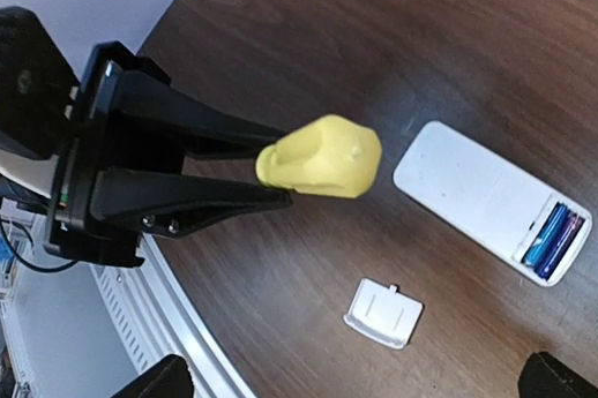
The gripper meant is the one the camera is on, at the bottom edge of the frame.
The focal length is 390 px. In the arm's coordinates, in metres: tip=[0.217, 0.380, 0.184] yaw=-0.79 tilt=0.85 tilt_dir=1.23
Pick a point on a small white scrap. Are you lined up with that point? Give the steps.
Small white scrap: at (385, 315)
Spot straight below the gripper: (472, 329)
Gap right in the picture ≈ -0.062 m
Gap up in the picture ≈ 0.013 m
Picture right, in the arm's axes = (cos(yaw), sin(yaw)) = (cos(-0.79), sin(-0.79)) = (0.704, -0.710)
Picture up, in the arm's axes = (-sin(yaw), cos(yaw)) = (0.710, 0.704)
Move = gap right * picture right + gap up * picture up = -0.062 * (0.704, -0.710) + 0.013 * (0.710, 0.704) = (-0.034, 0.053) m
Goal = tip + move = (0.217, 0.380) + (-0.034, 0.053) = (0.183, 0.433) m
Distance to move = sqrt((-0.034)^2 + 0.053^2) = 0.063 m
Lined up (within 0.02 m)? 0.063 >= 0.02, so no
